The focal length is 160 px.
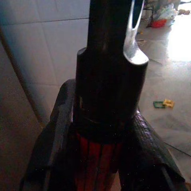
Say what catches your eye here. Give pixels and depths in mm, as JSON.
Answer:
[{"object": "white tiled wall", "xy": [55, 48], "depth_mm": 522}]

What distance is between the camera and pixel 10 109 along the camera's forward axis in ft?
1.65

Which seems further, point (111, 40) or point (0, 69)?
point (0, 69)

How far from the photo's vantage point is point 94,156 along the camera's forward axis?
6.6 centimetres

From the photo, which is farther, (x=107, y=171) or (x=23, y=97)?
(x=23, y=97)

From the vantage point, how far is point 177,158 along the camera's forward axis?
87.6 centimetres

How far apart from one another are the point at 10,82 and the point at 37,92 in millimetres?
198

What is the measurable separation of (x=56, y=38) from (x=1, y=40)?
233 millimetres

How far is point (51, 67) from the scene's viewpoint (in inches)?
22.73

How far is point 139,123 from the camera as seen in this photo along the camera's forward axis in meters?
0.07

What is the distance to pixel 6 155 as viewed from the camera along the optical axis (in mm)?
494

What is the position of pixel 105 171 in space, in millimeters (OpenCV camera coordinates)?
(4, 34, 72)

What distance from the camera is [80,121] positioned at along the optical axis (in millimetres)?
62

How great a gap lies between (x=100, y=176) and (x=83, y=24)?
439 millimetres

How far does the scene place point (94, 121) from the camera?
0.193ft

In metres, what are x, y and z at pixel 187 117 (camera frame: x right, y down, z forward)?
(0.584, 0.138, 1.079)

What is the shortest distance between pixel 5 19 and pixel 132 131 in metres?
0.61

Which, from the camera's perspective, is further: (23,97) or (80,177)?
(23,97)
